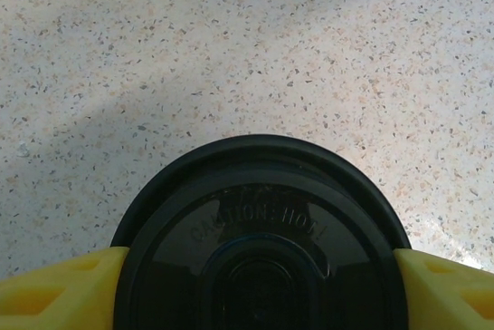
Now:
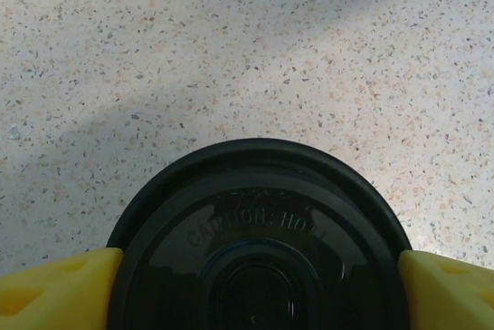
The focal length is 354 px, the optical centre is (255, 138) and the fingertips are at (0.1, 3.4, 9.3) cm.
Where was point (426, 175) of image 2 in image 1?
[432, 170]
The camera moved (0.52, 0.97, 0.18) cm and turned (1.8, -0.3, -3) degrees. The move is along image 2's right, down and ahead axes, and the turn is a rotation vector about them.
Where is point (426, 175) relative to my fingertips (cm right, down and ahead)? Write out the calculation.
Same point in image 1: (432, 170)
Lens distortion: small
With the camera's turn undone = (432, 170) rotated by (-1.8, 0.3, 3) degrees = (433, 191)
Shift in y = 191 − 175 = 16 px
Pixels from centre = 191 − 138 = 53 px
Depth = (focal length × move down − pixels from centre × move ahead) / shift = (354 × 0.97 − 53 × 0.18) / 16 = (343.38 − 9.54) / 16 = 333.84 / 16 = 20.9 cm
Right of the camera = (x − centre x) × depth / focal length = (426 − 255) × 20.9 / 354 = 10.1 cm
Down from the camera = (y − centre y) × depth / focal length = (175 − 138) × 20.9 / 354 = 2.2 cm
Offset = (right, down, depth) − fingertips = (10.1, 2.2, 20.9) − (0.1, 3.4, 9.3) = (10.0, -1.2, 11.6) cm
Would the fingertips close on that exact spot? no
